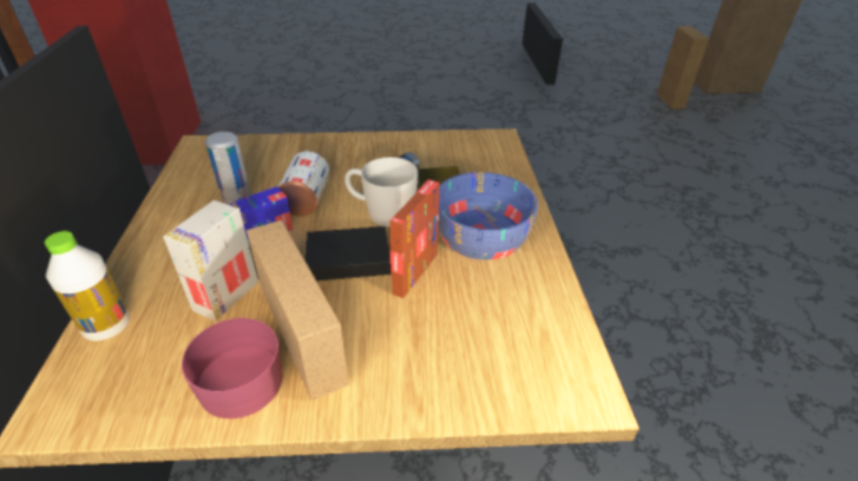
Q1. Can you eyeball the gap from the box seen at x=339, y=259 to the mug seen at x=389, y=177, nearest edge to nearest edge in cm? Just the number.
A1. 2.7

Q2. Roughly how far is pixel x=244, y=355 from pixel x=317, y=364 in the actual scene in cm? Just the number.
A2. 13.9

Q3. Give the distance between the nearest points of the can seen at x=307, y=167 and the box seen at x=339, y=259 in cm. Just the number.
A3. 7.2

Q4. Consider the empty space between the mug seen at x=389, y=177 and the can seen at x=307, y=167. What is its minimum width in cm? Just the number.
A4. 4.2

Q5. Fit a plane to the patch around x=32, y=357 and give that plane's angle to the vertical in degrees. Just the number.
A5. 0

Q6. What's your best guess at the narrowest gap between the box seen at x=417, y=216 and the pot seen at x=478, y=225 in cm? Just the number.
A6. 1.5

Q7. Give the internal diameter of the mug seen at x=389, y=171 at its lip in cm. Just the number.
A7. 9.2

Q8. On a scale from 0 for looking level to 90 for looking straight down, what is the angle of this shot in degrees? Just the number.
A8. 39

